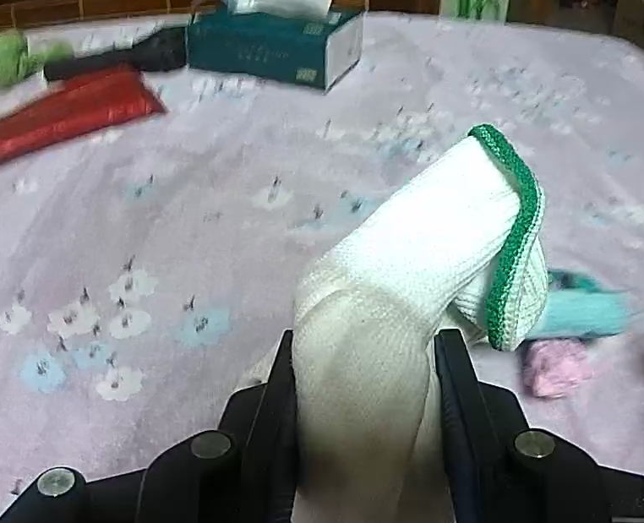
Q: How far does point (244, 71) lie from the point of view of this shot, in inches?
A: Roughly 17.4 inches.
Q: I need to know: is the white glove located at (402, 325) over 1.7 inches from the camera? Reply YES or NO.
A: YES
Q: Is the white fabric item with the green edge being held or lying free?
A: Held between the gripper's jaws
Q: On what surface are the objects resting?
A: A pale lilac floral cloth
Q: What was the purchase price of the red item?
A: The price of the red item cannot be determined from the photo.
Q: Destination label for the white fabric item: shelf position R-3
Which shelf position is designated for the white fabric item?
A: The designated shelf position is R-3.
